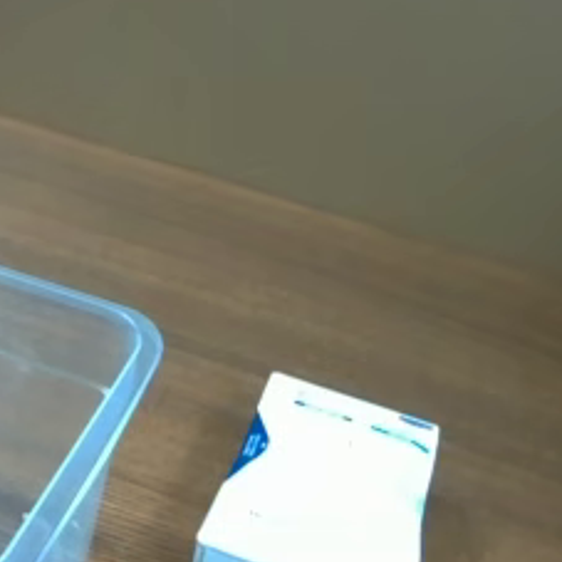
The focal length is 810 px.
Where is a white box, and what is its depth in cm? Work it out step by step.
Pixel: (305, 555)
Endpoints: (224, 488), (419, 552)
Size in pixels = √((419 − 224)² + (552 − 488)²) = 205 px
Actual size ≈ 7.5 cm
Distance from the camera = focal length × actual size ÷ size in pixels = 810 × 7.5 ÷ 205 = 29.6 cm
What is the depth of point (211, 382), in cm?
41.4
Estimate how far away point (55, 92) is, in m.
0.644
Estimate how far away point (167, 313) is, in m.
0.460
